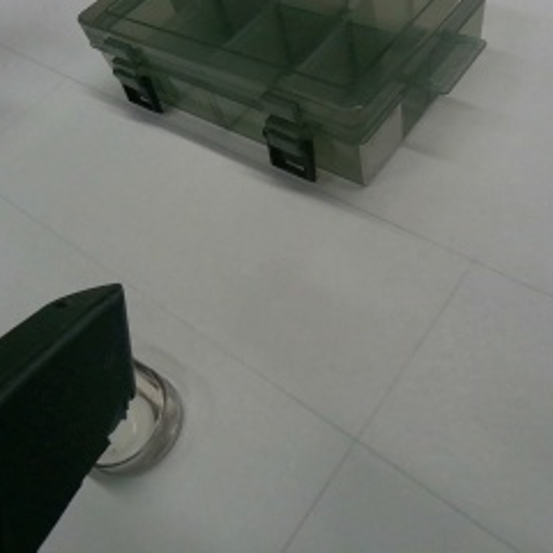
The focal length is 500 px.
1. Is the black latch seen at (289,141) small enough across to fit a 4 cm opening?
yes
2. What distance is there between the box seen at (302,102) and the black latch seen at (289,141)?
around 2.2 cm
